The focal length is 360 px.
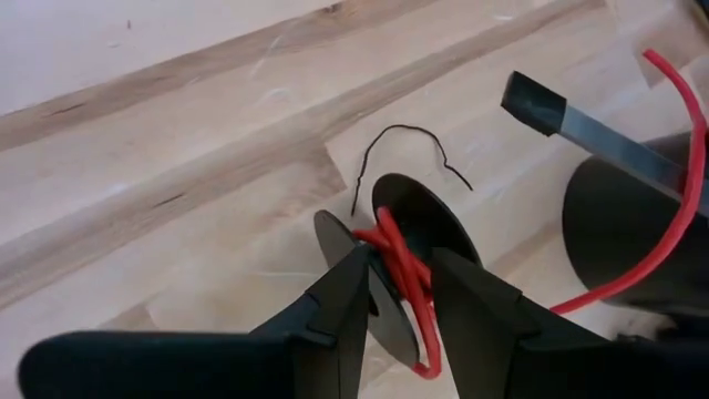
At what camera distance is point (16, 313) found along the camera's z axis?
5.09 inches

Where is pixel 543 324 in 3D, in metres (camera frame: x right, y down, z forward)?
(0.031, 0.020, 0.060)

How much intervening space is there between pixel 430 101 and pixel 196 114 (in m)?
0.122

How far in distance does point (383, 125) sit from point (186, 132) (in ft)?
0.313

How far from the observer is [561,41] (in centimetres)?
24.4

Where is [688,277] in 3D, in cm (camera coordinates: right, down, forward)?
(15.6, 3.5, 16.7)

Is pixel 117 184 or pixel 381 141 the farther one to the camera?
pixel 381 141

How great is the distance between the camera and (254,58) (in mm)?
170

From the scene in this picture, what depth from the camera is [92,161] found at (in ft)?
0.467

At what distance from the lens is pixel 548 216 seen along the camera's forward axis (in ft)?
0.729

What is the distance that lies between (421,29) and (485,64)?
4.6cm

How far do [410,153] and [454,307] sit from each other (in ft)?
0.404

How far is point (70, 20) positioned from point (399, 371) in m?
0.213

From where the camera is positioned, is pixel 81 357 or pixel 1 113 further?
pixel 1 113

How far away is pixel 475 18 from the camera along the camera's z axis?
0.721 feet

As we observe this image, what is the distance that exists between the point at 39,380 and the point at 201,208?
125 mm

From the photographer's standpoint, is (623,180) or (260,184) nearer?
(260,184)

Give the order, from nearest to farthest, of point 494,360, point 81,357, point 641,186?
point 81,357
point 494,360
point 641,186

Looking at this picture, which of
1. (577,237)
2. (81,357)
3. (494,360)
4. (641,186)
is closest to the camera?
(81,357)

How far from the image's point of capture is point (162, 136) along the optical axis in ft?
0.499

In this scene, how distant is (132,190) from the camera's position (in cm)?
14.6

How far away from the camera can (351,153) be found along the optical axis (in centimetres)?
18.2

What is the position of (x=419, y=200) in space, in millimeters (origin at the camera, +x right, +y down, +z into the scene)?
(24, -1, 142)
